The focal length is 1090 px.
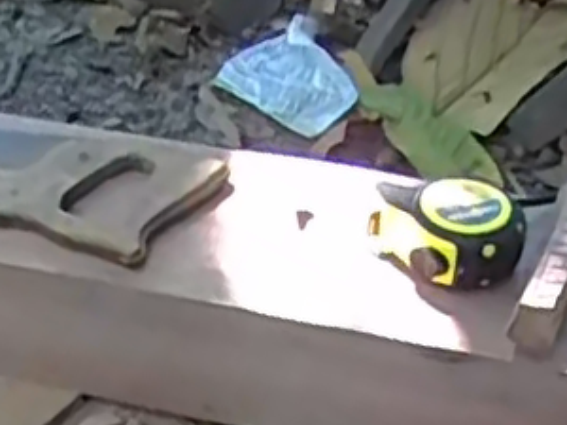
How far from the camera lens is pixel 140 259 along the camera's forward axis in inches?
29.99

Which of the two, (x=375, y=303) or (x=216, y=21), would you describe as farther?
(x=216, y=21)

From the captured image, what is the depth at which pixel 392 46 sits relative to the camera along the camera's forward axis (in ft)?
4.214

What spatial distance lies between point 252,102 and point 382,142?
0.161 meters

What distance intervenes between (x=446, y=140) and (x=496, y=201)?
34.3 cm

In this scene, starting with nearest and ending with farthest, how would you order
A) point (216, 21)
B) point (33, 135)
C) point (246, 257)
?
point (246, 257)
point (33, 135)
point (216, 21)

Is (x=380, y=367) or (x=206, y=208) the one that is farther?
(x=206, y=208)

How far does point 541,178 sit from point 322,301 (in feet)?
1.306

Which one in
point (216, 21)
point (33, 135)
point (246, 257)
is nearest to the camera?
point (246, 257)

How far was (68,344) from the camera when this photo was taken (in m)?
0.822

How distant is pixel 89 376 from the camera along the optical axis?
84.0 cm

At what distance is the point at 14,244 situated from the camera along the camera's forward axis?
0.781 m

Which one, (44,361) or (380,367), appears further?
(44,361)

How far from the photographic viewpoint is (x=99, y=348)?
816 millimetres

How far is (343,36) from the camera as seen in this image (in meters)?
1.268

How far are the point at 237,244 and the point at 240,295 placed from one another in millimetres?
52

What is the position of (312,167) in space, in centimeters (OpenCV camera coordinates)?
(2.2, -3.5, 84.5)

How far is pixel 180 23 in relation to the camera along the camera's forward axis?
127.2 cm

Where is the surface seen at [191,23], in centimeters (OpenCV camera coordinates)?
(-10.9, -22.5, 129.5)

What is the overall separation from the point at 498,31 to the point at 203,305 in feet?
1.849

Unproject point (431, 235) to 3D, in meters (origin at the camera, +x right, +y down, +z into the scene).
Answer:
(0.099, 0.015, 0.740)

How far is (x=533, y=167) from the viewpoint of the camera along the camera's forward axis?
107.8 centimetres

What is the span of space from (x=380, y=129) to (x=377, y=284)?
0.372 metres
